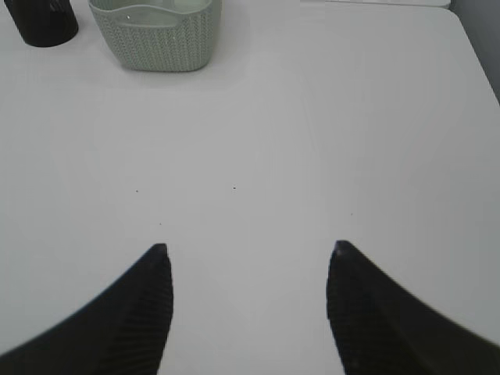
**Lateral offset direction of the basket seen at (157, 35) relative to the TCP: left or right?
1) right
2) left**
2

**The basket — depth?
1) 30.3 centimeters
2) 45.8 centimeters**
2

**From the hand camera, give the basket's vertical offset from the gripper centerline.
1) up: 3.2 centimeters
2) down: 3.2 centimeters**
1

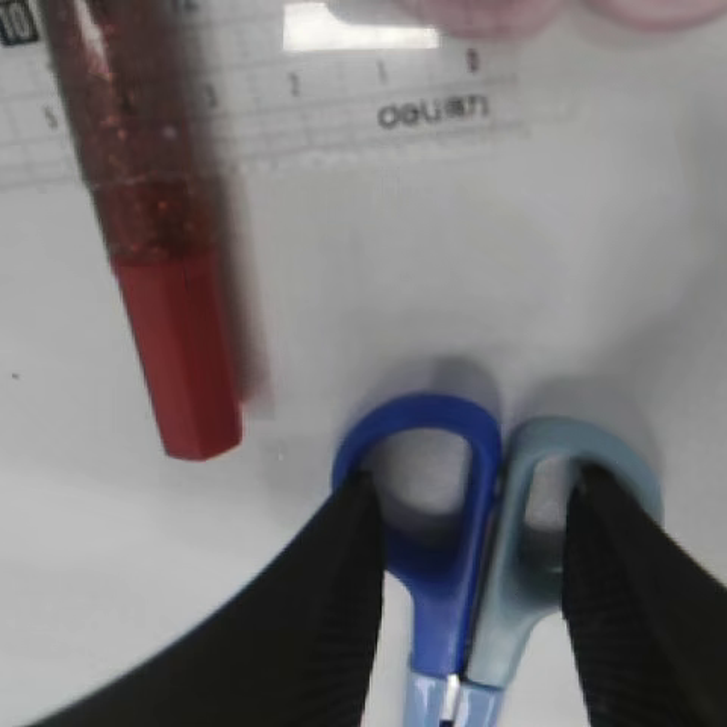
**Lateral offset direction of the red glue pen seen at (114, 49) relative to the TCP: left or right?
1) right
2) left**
2

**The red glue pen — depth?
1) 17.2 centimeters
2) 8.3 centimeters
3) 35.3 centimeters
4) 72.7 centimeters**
2

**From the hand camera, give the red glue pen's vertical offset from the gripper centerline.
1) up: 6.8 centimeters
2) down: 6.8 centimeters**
1

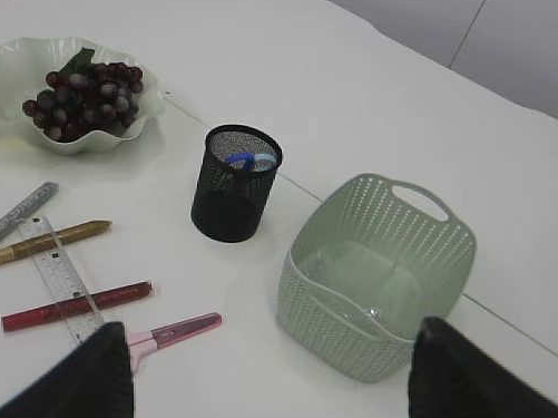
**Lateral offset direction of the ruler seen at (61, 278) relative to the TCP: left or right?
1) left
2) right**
1

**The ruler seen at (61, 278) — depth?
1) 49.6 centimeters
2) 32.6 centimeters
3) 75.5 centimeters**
1

